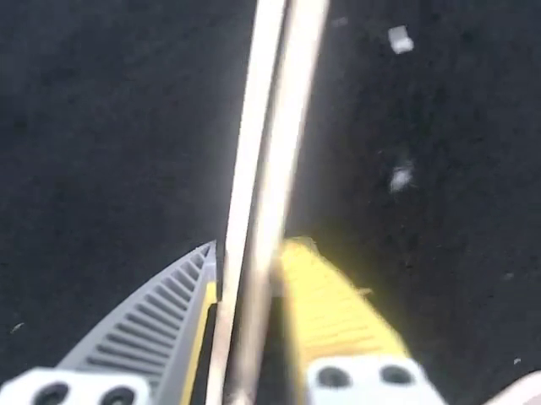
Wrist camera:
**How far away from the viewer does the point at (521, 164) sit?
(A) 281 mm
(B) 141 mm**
(B)

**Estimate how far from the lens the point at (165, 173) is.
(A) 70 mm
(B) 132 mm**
(B)

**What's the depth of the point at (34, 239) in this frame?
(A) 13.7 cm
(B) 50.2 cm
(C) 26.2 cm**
(A)

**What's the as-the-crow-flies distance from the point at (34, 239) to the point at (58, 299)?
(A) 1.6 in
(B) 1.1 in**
(B)

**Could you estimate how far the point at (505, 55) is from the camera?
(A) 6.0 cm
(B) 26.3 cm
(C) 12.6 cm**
(C)

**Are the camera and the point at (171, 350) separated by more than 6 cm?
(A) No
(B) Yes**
(B)

